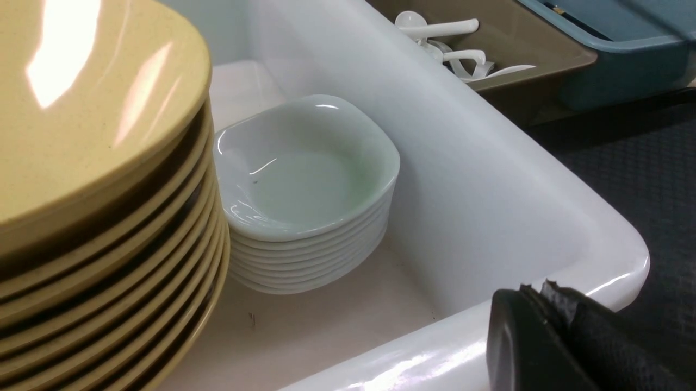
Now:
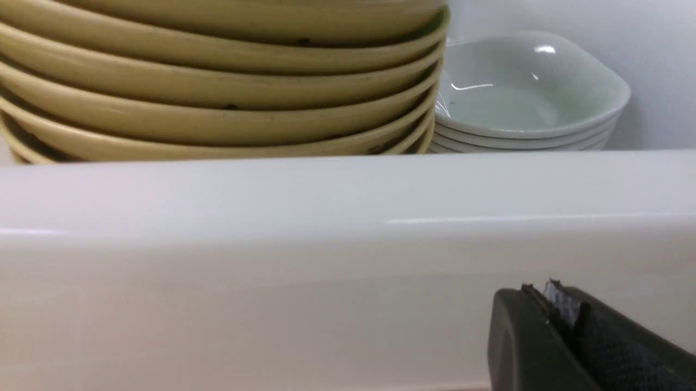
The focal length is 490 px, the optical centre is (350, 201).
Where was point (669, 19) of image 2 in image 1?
[417, 95]
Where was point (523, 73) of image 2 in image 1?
[315, 137]
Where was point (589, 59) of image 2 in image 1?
[366, 122]
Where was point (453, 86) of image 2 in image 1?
[248, 172]
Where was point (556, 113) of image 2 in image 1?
[348, 178]
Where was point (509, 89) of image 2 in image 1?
[306, 156]
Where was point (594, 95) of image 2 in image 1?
[374, 162]
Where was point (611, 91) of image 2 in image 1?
[386, 159]
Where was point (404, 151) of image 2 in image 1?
[191, 322]
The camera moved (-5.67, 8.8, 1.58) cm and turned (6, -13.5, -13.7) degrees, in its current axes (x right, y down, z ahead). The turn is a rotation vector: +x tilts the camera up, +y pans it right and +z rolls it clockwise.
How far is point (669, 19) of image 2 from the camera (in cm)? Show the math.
Match in image 1: (417, 95)
Lens distortion: small
Corrected for the turn = (417, 95) rotated by (-6, 13.5, 13.7) degrees = (557, 176)
Disparity in y = 176 - 19 = 157 px
Pixels from centre = 176 - 201 = -25 px
Depth = (focal length * move down - pixels from centre * move ahead) / disparity = (490 * 8.8 - (-25) * 1.58) / 157 = (4312 - (-39.5)) / 157 = 4351.5 / 157 = 27.7 cm
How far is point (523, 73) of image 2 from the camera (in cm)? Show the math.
Match in image 1: (315, 137)
Lens distortion: small
Corrected for the turn = (315, 137) rotated by (-6, 13.5, 13.7) degrees = (440, 195)
Disparity in y = 195 - 73 = 122 px
Pixels from centre = 195 - 201 = -6 px
Depth = (focal length * move down - pixels from centre * move ahead) / disparity = (490 * 8.8 - (-6) * 1.58) / 122 = (4312 - (-9.48)) / 122 = 4321.48 / 122 = 35.4 cm
